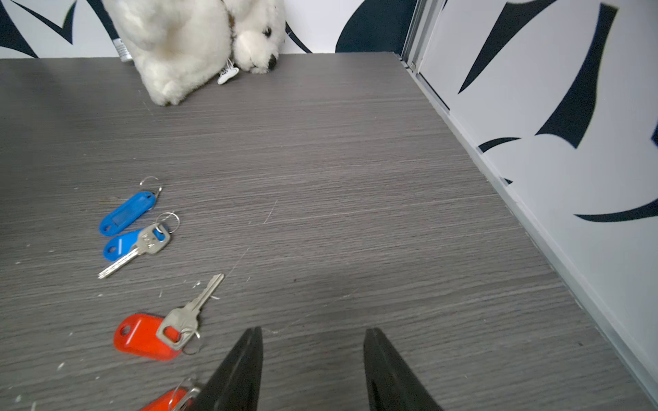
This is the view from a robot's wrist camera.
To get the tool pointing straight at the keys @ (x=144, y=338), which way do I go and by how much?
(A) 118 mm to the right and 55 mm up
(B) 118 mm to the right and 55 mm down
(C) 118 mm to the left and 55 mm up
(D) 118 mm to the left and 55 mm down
(D) 118 mm to the left and 55 mm down
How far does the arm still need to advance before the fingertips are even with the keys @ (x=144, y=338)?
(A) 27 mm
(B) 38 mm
(B) 38 mm
